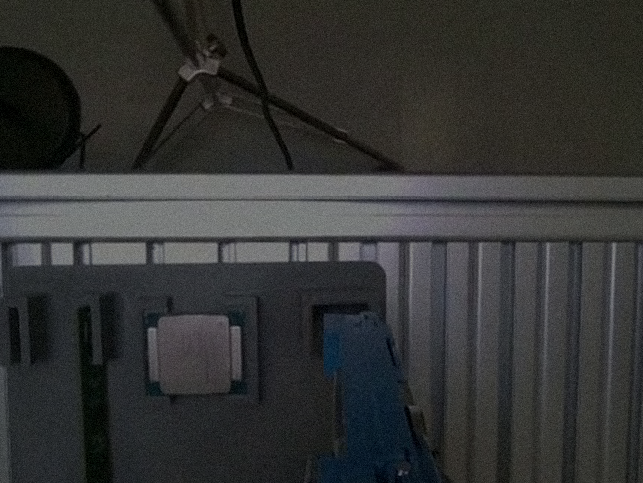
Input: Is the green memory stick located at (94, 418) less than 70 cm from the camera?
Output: Yes
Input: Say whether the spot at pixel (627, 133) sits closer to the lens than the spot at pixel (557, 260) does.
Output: No
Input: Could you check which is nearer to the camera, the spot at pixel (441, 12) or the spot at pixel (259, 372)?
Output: That would be the spot at pixel (259, 372).
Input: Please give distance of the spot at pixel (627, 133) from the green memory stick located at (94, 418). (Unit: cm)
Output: Looks like 117.3 cm.
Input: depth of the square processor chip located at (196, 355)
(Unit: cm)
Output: Maybe 30.4 cm.
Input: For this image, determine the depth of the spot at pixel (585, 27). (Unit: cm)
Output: It's 118.0 cm away.
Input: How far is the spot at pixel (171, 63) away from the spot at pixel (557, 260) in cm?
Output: roughly 93.8 cm
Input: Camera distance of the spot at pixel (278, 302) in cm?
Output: 31.8 cm from the camera.
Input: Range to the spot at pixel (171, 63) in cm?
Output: Roughly 111.3 cm.
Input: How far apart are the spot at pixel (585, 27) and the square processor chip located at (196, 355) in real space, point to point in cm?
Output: 115.5 cm or so.
